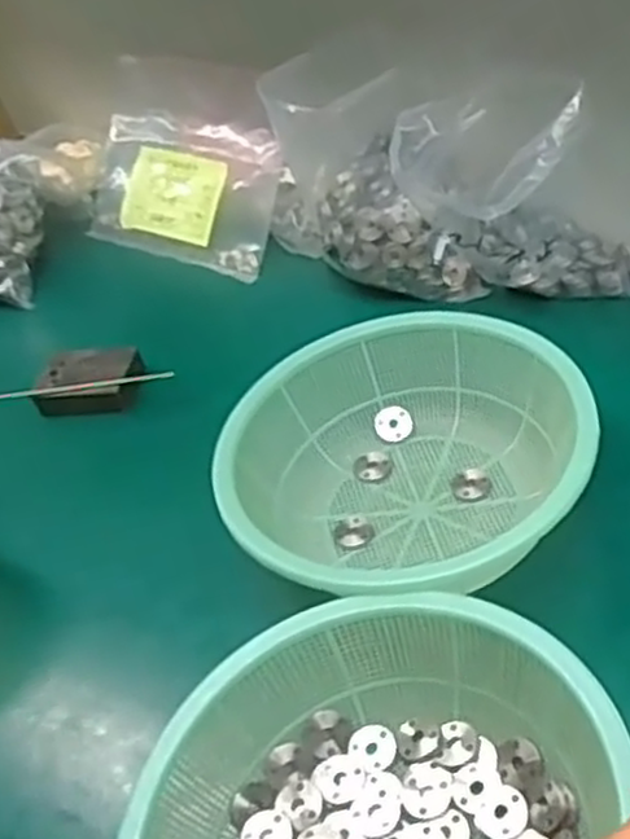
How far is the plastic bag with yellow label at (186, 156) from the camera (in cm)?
71.8
